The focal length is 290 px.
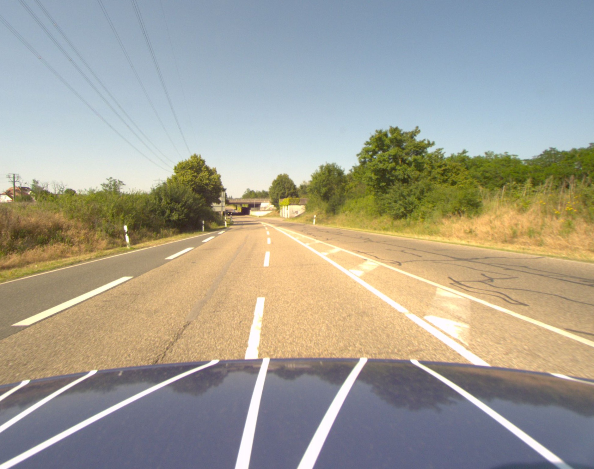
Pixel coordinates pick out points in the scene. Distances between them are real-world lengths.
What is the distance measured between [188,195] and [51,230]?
1170cm

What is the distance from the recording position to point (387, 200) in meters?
24.7

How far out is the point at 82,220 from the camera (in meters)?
14.4

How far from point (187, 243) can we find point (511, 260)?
14.2 meters

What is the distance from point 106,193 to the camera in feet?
55.5

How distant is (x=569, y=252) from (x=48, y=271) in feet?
56.6

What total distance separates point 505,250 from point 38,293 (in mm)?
15266

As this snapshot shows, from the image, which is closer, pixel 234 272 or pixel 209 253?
pixel 234 272

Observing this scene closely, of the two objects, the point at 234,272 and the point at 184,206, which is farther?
the point at 184,206

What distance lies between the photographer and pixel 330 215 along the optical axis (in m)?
39.3

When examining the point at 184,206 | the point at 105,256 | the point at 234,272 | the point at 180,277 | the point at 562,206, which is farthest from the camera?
the point at 184,206

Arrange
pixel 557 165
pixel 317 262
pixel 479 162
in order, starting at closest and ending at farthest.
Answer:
pixel 317 262 → pixel 557 165 → pixel 479 162

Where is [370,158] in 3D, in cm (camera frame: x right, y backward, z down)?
(592, -2427, -635)

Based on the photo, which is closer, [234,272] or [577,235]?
[234,272]

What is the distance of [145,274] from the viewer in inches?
308

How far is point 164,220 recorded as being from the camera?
21.4m

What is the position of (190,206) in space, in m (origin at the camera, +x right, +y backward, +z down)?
(-8.88, -22.70, -2.31)

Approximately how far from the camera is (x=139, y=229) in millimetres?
18606

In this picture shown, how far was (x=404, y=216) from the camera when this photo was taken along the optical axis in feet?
74.4

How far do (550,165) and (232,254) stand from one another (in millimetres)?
54022

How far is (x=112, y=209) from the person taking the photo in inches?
666

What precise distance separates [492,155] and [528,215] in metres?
46.6

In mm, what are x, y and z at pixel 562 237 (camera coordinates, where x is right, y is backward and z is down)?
(9672, -11828, 56)
